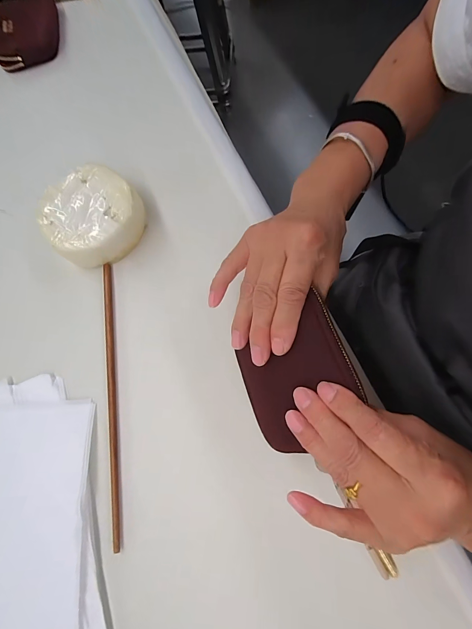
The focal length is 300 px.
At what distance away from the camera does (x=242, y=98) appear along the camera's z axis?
1353mm

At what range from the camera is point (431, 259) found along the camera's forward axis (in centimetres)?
23.4

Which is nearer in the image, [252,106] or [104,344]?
[104,344]

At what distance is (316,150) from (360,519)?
5.072 feet

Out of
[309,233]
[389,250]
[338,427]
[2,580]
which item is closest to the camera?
[338,427]

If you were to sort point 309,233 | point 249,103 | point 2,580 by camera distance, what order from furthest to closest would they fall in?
point 249,103 > point 2,580 > point 309,233

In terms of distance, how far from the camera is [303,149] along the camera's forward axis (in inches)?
55.72

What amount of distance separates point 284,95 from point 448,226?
1.478m

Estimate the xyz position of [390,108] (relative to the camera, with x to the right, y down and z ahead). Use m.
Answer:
(0.135, -0.179, 0.259)

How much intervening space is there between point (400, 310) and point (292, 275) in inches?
6.56

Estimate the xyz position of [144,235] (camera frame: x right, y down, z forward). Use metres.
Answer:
(-0.095, -0.083, 0.316)

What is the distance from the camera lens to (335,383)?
0.187 metres

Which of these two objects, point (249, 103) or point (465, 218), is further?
point (249, 103)

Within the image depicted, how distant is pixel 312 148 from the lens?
1398 mm

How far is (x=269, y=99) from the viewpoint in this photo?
1.359 metres

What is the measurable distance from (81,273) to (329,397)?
26.5 centimetres

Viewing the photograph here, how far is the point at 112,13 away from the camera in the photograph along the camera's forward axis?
432 millimetres

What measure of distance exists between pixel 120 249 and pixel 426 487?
0.298 metres

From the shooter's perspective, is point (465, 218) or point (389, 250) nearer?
point (465, 218)

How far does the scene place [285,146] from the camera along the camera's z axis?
140.2 cm

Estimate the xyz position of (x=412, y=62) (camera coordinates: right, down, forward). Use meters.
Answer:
(0.148, -0.210, 0.249)

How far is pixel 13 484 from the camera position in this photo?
0.623m

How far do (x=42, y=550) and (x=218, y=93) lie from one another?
160.3cm
